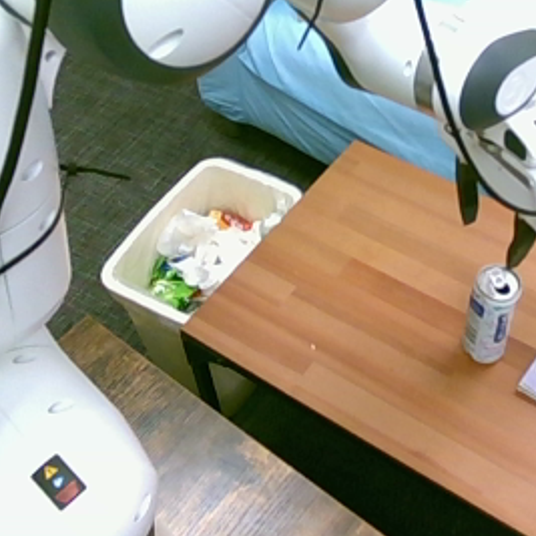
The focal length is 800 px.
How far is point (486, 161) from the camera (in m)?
0.834
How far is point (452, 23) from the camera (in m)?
0.661
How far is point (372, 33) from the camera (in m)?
0.690
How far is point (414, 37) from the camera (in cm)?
67.0
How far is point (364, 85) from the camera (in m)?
0.725
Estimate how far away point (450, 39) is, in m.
0.653
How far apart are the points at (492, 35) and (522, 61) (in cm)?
3.3
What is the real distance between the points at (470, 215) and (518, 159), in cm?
18.5
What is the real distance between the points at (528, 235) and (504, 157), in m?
0.094
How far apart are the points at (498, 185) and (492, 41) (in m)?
0.220
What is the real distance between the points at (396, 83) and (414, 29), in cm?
4.8
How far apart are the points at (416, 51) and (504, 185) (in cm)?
21.4
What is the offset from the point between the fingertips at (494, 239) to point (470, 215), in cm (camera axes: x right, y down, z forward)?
-2.4, -2.7, 2.0
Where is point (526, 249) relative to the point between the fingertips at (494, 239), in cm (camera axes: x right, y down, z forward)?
2.4, 0.8, -5.3
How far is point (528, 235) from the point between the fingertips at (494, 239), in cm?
7.7
